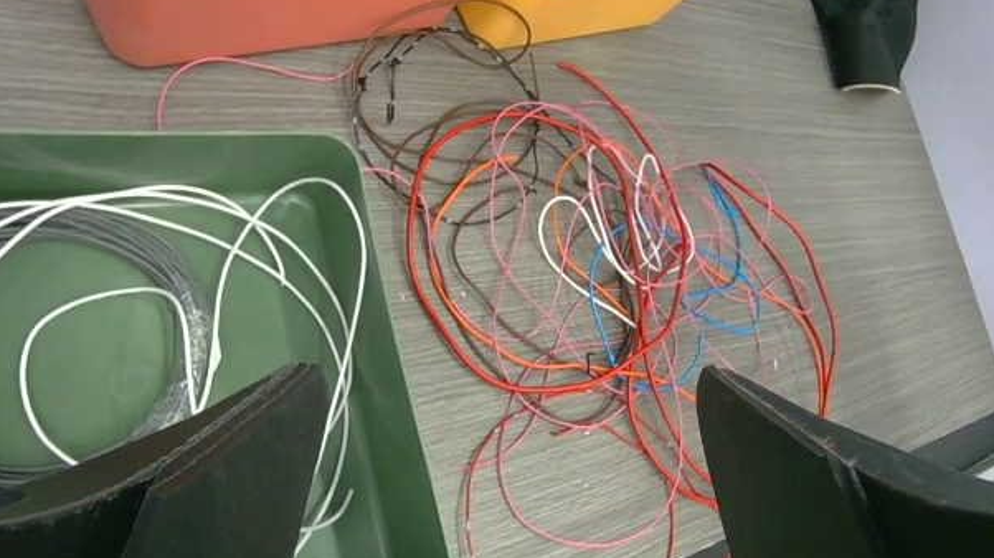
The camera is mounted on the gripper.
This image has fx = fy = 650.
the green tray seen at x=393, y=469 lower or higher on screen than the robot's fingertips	Lower.
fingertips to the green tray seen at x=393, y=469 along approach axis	0.040 meters.
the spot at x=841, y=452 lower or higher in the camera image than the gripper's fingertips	Lower.
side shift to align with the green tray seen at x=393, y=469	0.052 meters to the left.
